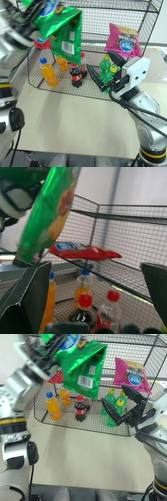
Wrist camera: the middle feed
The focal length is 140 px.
Prompt: How far do you reckon the red bag at (84,249) is from point (110,308)?
Response: 16.8 cm.

Prompt: Point (36,280) is how far from the camera?
Response: 7.4 cm.

Prompt: From the camera, how far is the red bag at (84,249)?
Response: 38.6 cm.

Prompt: what is distance of point (22,296) to the camera
Response: 6.1 cm.

Prompt: From where the camera stands, is point (157,279) or point (110,308) closer?
Response: Point (157,279).

